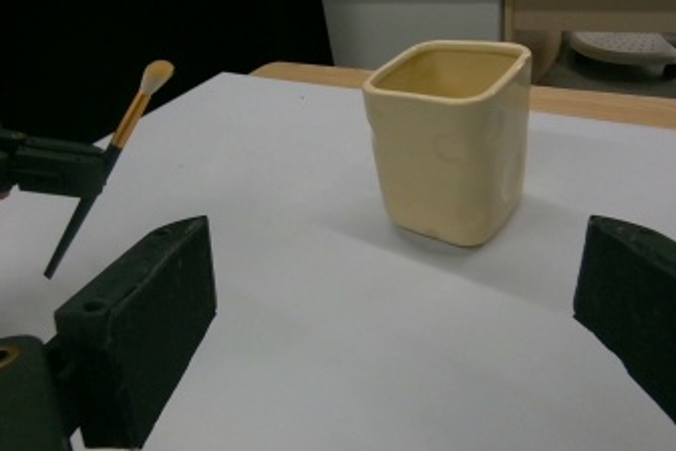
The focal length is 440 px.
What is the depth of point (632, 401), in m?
0.20
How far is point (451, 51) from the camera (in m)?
0.29
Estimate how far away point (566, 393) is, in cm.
20.4
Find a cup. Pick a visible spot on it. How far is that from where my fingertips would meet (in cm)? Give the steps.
Where the fingertips would meet: at (389, 242), depth ≈ 11.2 cm
Cup: at (451, 139), depth ≈ 23.2 cm
Ahead = object depth - fingertip depth = 23.2 - 11.2 = 12.0 cm
Right of the fingertips ≈ 4.3 cm
Down from the fingertips ≈ -4.6 cm
Straight-line distance = sqrt(ahead^2 + right^2 + down^2) = sqrt(12.0^2 + 4.3^2 + (-4.6)^2) = 13.6 cm
